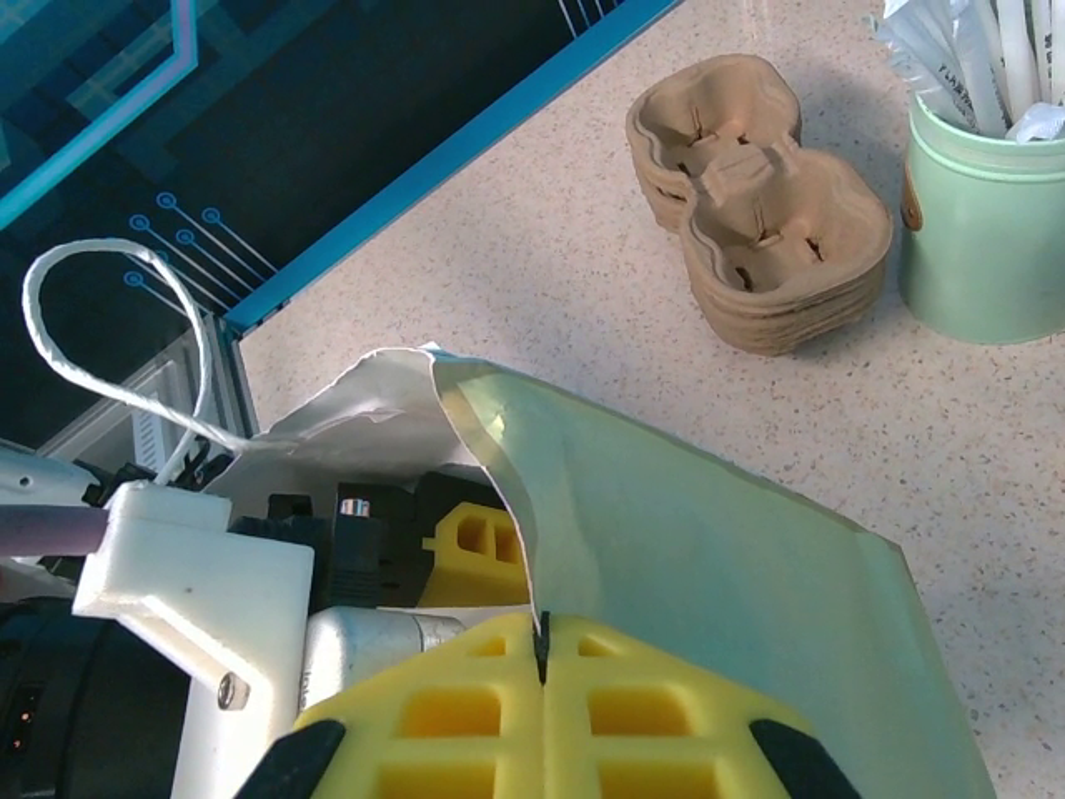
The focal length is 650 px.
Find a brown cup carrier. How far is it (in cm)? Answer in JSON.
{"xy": [786, 233], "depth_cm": 41.9}
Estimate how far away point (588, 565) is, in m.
0.11
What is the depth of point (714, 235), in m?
0.41
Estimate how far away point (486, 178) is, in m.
0.66
